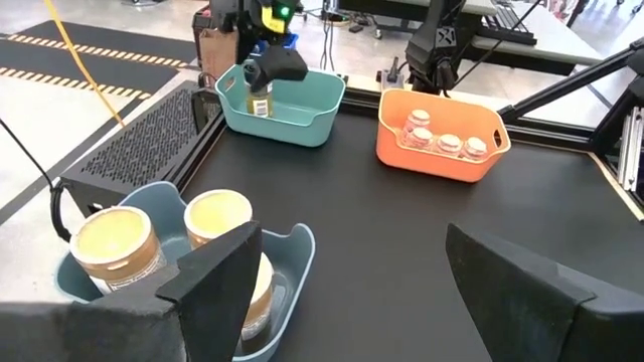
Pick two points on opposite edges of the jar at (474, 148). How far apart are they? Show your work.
True span ≈ 3.6 cm
Endpoints: (464, 145), (486, 152)
Span in pixels = √((486 - 464)² + (152 - 145)²) = 23 px
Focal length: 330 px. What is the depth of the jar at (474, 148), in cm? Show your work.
Distance from the camera = focal length × true span / span in pixels = 330 × 3.6 / 23 = 51.7 cm
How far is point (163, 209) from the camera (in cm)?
37.0
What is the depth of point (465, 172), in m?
0.516
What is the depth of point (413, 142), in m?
0.524
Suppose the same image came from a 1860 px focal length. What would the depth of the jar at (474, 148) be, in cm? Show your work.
Distance from the camera = focal length × true span / span in pixels = 1860 × 3.6 / 23 = 291.1 cm
